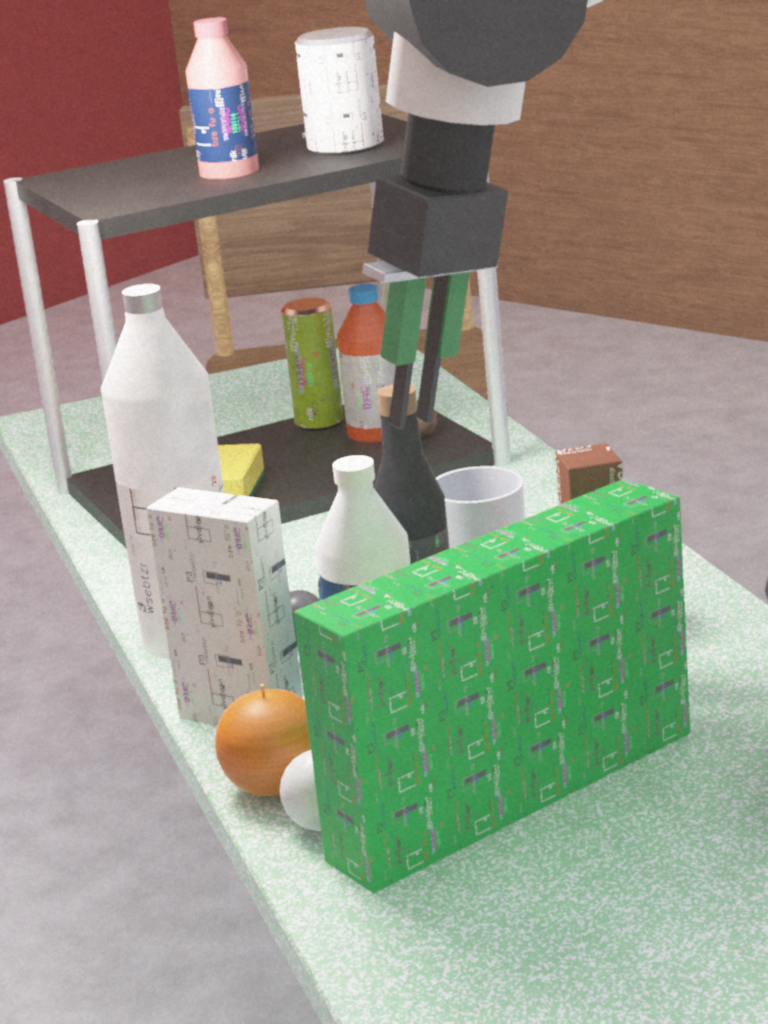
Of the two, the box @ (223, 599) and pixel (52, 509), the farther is pixel (52, 509).
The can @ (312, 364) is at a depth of 2.09 metres.
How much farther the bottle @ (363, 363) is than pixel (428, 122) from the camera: 0.95 metres.
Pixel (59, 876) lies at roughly 2.64 metres from the camera.
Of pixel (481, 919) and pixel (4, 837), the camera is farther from pixel (4, 837).
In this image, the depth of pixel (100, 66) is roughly 5.18 metres.
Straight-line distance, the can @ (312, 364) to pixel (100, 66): 3.31 metres.
